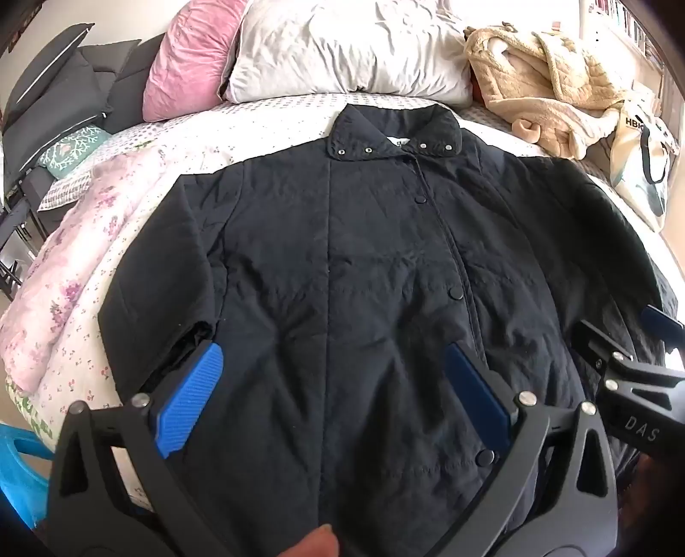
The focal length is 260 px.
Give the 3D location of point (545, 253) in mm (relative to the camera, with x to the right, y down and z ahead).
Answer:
(285, -26, 269)

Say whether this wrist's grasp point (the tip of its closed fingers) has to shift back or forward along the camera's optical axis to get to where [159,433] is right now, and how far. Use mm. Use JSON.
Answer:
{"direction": "back", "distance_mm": 78}

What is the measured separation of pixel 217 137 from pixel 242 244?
1.105 ft

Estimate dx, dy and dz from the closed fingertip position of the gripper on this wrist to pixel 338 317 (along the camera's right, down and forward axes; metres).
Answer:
(0.004, 0.004, 0.099)

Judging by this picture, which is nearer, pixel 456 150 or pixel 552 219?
pixel 552 219

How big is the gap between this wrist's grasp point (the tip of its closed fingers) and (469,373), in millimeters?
69

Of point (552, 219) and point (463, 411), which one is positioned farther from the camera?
point (552, 219)

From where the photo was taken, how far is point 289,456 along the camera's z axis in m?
0.15

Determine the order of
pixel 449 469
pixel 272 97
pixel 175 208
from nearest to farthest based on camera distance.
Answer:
pixel 449 469, pixel 175 208, pixel 272 97

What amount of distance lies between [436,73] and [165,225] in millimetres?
805

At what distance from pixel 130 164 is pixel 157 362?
1.464 ft

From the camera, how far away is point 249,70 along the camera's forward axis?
567 millimetres

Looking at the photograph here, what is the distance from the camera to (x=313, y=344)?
0.699ft

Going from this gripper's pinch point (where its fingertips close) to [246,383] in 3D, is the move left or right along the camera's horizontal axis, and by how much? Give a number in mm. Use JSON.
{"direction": "left", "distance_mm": 68}

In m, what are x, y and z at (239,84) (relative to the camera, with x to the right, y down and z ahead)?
(-0.274, -0.549, 0.589)

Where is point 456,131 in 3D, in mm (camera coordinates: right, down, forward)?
(227, -262, 398)

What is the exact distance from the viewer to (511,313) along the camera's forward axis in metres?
0.22

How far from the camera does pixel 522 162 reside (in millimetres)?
382

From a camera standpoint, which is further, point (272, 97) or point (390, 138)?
point (272, 97)

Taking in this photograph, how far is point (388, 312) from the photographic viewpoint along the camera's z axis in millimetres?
233

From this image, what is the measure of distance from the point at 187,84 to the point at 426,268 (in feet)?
3.01

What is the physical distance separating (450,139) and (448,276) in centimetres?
29.2

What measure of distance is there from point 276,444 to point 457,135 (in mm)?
516

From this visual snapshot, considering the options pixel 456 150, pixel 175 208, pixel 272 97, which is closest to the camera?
pixel 175 208

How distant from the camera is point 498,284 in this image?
0.809ft

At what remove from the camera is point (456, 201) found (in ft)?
1.13

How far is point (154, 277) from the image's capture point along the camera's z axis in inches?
8.18
